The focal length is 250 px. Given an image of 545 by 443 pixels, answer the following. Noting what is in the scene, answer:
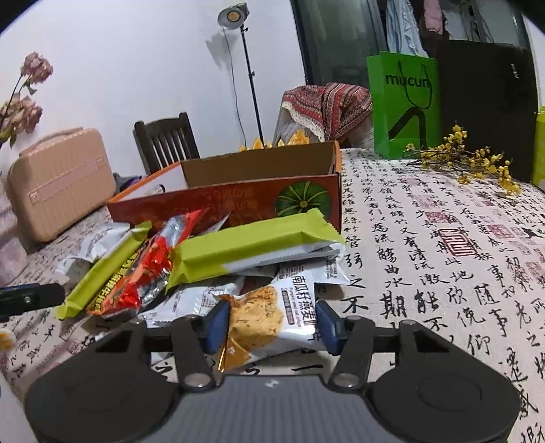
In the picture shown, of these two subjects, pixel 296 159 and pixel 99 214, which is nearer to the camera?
pixel 296 159

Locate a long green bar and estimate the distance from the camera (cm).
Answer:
(249, 249), 19.7 cm

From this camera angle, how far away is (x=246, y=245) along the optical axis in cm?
19.7

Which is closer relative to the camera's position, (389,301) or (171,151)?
(389,301)

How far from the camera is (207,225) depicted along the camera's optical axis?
293 millimetres

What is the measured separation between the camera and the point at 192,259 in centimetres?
18.7

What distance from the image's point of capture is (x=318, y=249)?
207 mm

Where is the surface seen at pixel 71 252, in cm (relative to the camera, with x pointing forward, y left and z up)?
(37.1, 38.7, -1.2)

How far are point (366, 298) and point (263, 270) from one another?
0.086m

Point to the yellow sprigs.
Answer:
(467,160)

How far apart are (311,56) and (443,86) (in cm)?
162.3

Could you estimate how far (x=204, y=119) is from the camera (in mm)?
1441

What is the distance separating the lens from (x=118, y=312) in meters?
0.167

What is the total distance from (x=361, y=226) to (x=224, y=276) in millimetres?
171

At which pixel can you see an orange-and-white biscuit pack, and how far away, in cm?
(269, 324), 12.7 cm

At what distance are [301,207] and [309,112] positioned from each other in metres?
1.055

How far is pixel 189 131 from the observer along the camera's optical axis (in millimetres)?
1208

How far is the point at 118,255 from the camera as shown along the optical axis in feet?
0.768

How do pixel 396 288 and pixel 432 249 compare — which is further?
pixel 432 249

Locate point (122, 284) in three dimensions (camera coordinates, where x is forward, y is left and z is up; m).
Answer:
(0.204, 0.140, -0.036)
